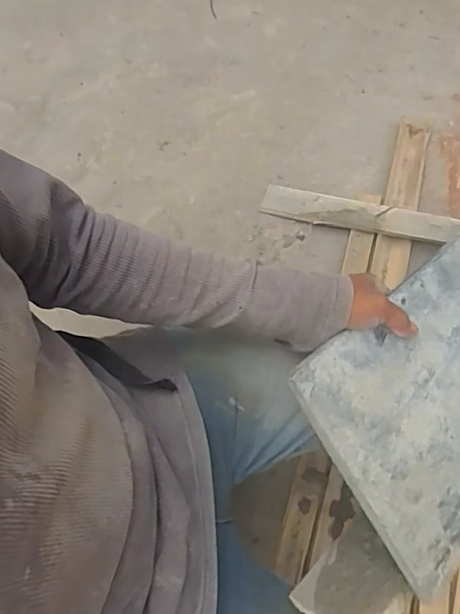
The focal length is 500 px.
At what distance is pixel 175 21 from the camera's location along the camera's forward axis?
1.143m

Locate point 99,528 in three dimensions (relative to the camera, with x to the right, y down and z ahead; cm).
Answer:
(-9.5, 16.0, 37.4)

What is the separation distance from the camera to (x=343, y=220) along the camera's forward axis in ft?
3.063

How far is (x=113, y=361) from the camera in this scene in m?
0.544

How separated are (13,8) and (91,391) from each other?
1.248 meters

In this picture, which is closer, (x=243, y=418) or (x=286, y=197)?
(x=243, y=418)

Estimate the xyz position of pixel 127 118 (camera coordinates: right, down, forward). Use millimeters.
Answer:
(-226, -416, 1079)

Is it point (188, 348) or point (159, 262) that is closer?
point (159, 262)

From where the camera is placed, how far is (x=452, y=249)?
0.595m

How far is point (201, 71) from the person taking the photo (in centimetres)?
112.4

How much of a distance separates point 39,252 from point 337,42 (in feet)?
3.287

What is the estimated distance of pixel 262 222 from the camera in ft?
3.208

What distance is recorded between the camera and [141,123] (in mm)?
1073

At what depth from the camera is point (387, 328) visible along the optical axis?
51.1 cm

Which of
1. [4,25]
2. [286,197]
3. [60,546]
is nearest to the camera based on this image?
[60,546]

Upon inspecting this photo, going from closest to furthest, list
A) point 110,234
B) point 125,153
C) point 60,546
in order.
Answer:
point 60,546, point 110,234, point 125,153

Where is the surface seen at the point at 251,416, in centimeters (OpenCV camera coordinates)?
(2.4, 11.7, 55.1)

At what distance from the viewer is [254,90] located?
1091 millimetres

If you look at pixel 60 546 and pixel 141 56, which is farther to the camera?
pixel 141 56

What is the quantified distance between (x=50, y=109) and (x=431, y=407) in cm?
98.9

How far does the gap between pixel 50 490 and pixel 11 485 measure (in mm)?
30

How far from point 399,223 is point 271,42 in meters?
0.560

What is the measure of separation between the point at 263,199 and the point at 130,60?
498 millimetres
